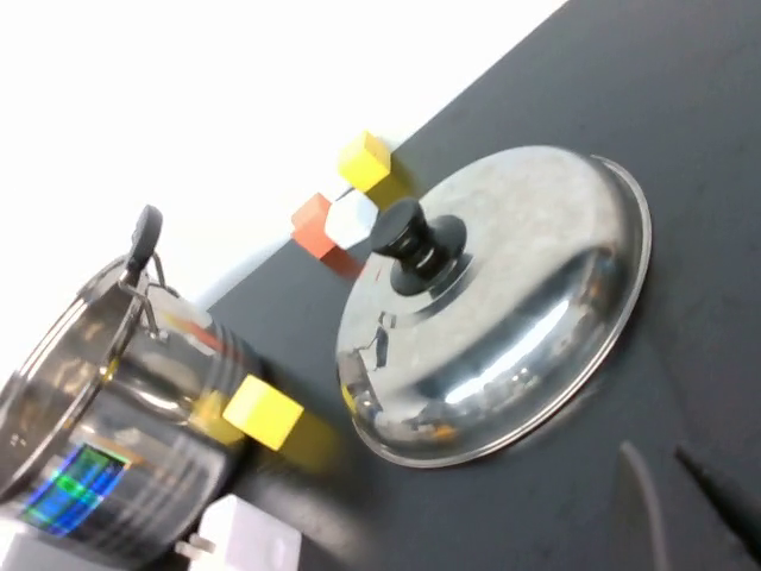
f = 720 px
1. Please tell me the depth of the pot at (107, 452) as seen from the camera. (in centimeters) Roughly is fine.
Depth: 48 cm.
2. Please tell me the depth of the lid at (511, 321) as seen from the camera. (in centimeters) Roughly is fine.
Depth: 37 cm.
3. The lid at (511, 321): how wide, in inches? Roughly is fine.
Just about 5 in.
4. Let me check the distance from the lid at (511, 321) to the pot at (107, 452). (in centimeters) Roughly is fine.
Straight line: 28 cm.
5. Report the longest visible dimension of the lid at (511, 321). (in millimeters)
Best guess, 210 mm.
